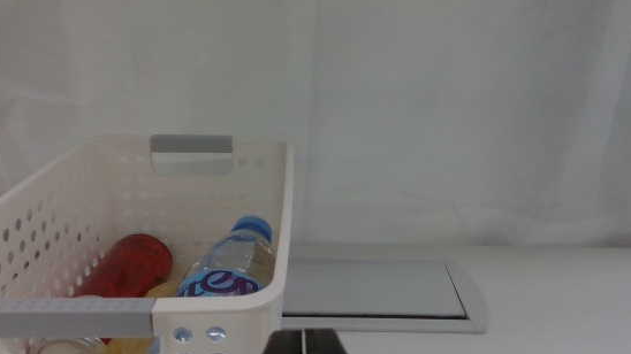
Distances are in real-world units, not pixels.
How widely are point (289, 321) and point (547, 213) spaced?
0.324 m

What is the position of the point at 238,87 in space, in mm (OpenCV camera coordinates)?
(-79, -92, 537)

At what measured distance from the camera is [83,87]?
1.800ft

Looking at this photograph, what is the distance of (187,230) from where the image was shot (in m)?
0.525

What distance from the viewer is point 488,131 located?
0.545 meters

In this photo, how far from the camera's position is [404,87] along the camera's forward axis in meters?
0.533

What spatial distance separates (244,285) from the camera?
34.8cm

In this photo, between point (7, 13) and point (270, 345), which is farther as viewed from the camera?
point (7, 13)

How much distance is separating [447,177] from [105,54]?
1.248 ft

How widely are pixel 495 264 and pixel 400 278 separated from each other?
0.336ft

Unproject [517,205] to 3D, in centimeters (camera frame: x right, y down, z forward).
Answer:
(22.8, 3.2, 58.4)

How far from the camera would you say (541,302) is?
1.541ft

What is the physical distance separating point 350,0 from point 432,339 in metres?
0.319

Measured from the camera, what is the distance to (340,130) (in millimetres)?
555

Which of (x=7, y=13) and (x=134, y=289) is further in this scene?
(x=7, y=13)

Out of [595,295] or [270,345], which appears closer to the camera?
[270,345]

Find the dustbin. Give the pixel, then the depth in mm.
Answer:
(257, 207), 523 mm

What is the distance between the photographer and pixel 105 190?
0.507m
